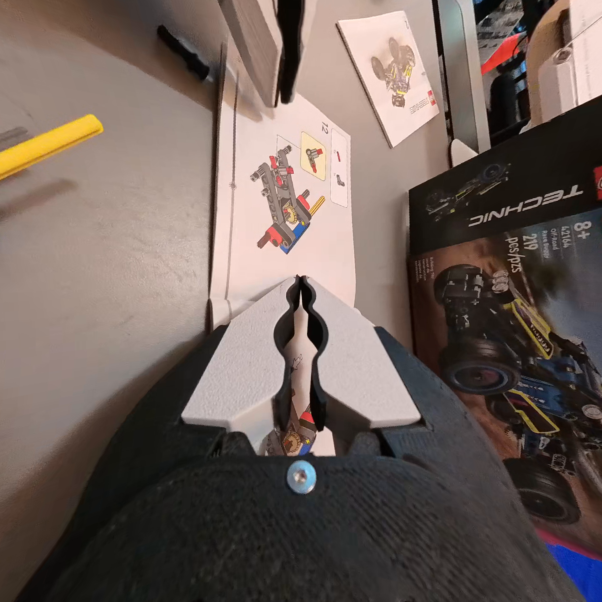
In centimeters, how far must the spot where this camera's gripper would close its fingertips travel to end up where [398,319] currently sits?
11.1

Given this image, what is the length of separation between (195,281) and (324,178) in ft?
0.383

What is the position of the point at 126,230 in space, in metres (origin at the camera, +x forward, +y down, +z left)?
(0.105, -0.029, 0.073)

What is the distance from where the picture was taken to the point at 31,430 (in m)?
0.084

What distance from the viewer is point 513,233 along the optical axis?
0.172 metres

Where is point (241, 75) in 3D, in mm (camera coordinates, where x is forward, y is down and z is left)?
(145, -129, 34)

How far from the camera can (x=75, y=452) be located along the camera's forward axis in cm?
9.0

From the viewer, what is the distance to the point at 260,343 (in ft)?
0.284

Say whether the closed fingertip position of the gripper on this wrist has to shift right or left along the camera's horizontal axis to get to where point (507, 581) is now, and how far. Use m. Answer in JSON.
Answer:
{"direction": "right", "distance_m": 0.031}

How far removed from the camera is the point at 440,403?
2.69 inches

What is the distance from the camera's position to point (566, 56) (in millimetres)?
214

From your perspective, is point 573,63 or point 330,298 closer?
point 330,298

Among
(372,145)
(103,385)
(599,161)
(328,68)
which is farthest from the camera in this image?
(372,145)

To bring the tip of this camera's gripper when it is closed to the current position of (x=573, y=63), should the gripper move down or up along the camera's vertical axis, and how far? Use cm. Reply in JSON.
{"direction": "up", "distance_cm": 18.2}

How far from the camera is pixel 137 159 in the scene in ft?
0.361

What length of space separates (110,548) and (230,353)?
48mm

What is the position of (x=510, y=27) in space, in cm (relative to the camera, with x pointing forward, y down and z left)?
(176.2, -190.8, -146.4)

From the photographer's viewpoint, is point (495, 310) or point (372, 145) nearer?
point (495, 310)

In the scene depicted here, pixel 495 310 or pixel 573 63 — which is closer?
pixel 495 310

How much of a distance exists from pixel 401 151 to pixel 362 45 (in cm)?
9.3

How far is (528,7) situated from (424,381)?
2186 mm

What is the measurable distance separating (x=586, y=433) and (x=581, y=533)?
56mm

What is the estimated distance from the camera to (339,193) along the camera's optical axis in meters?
0.186

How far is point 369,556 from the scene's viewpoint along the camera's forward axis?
4.0 centimetres

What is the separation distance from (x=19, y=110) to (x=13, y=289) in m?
0.064

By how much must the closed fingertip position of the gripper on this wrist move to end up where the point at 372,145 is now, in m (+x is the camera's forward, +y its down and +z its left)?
(0.067, -0.121, -0.062)

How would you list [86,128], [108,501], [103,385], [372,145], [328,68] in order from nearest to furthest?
1. [108,501]
2. [86,128]
3. [103,385]
4. [328,68]
5. [372,145]
